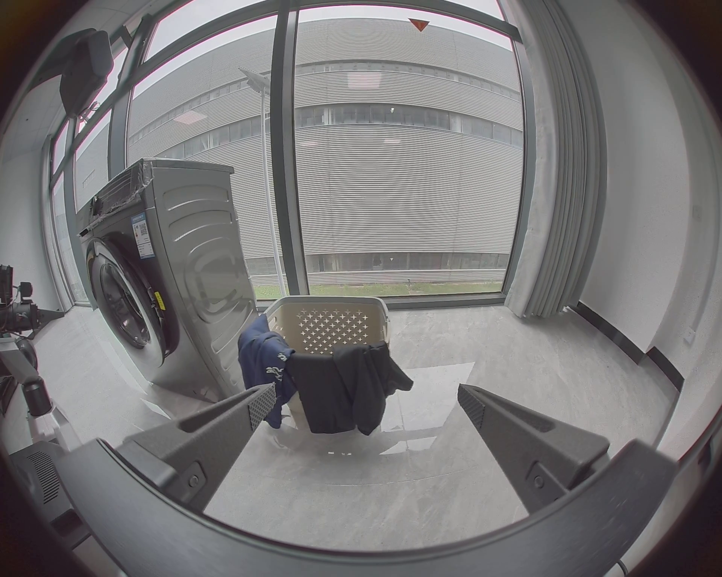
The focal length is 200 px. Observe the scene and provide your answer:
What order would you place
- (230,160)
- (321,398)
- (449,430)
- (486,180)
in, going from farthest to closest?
(486,180) → (230,160) → (449,430) → (321,398)

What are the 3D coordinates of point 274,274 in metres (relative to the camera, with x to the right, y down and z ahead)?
(-0.558, -0.092, 1.188)

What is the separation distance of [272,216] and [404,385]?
1050 mm

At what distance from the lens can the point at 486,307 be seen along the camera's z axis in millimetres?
1231

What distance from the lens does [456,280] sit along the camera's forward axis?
128.2 centimetres

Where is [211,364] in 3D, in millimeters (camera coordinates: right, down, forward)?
(-479, 245, 506)

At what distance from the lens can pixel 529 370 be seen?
70.2cm

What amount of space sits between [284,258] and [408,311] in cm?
81.2

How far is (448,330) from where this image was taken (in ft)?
3.385

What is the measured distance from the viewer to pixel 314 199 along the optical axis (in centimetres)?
102.7

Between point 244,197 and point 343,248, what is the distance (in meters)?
0.667

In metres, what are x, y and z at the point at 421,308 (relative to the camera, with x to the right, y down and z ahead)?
(0.392, 0.133, 1.254)

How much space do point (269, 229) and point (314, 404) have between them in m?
0.978

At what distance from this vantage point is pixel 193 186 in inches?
16.50

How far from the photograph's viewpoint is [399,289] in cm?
129.5

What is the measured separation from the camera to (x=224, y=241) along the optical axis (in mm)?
598

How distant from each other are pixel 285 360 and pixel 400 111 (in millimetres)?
1257

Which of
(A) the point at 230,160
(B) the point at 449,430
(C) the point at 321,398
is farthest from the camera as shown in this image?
(A) the point at 230,160

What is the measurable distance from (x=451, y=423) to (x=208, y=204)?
1.091 m

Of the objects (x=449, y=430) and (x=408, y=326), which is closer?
(x=449, y=430)

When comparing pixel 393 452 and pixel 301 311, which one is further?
pixel 301 311

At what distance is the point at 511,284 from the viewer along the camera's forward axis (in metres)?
1.223
